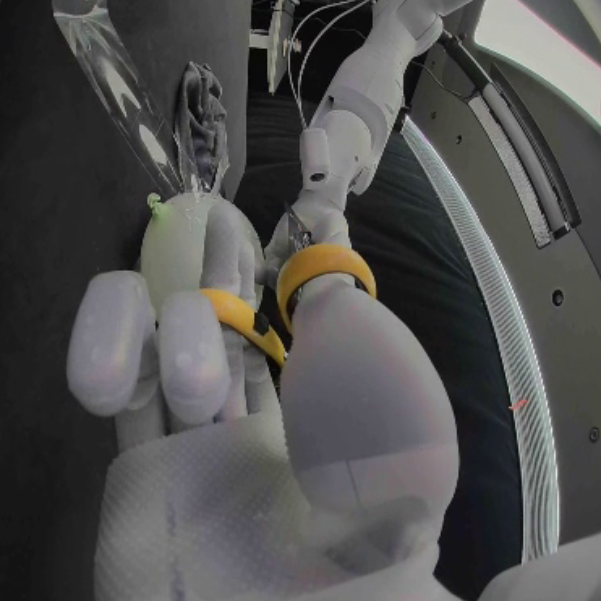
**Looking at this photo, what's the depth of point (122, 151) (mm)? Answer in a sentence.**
In this image, the depth of point (122, 151) is roughly 161 millimeters.

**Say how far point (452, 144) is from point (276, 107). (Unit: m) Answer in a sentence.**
Measured in 3D, the distance from point (452, 144) to point (276, 107) is 1.759 meters.

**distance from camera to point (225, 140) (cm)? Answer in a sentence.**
In this image, the depth of point (225, 140) is roughly 47.6 centimeters.

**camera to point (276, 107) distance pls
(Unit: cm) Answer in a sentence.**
Along the camera's viewing axis, point (276, 107) is 197.1 centimeters out.

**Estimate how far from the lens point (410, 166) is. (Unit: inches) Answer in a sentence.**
From where the picture was taken, point (410, 166) is about 76.2 inches away.

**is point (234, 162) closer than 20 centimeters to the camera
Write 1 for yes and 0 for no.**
0

